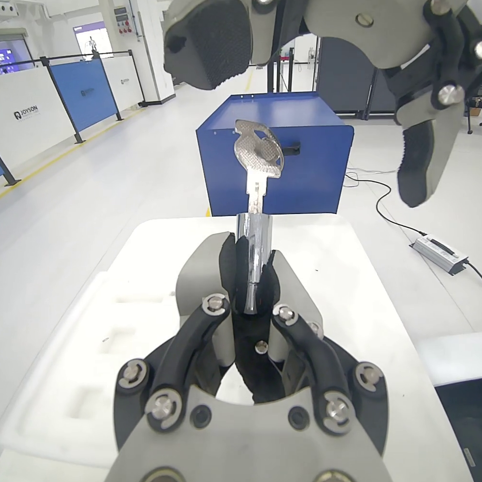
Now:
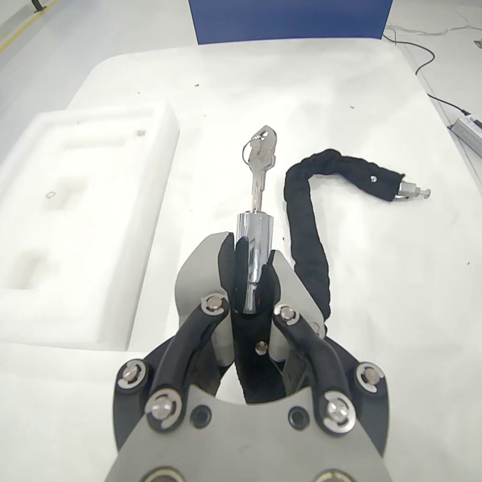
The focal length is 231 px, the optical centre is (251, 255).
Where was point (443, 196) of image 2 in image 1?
[381, 341]
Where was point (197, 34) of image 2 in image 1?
[211, 207]
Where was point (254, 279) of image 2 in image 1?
moved
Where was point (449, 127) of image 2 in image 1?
[410, 245]
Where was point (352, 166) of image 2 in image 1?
hidden
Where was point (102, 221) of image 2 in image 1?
hidden
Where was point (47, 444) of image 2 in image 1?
out of view
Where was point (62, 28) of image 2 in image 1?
[98, 160]
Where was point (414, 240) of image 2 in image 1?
hidden
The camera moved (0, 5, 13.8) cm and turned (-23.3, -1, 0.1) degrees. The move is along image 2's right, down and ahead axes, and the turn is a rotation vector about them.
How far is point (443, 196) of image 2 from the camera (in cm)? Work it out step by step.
Same point in image 1: (381, 341)
Lens distortion: too large to triangulate
Depth ≈ 25.2 cm
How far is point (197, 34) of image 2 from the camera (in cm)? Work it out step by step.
Same point in image 1: (211, 207)
Lens distortion: too large to triangulate
Depth ≈ 47.6 cm
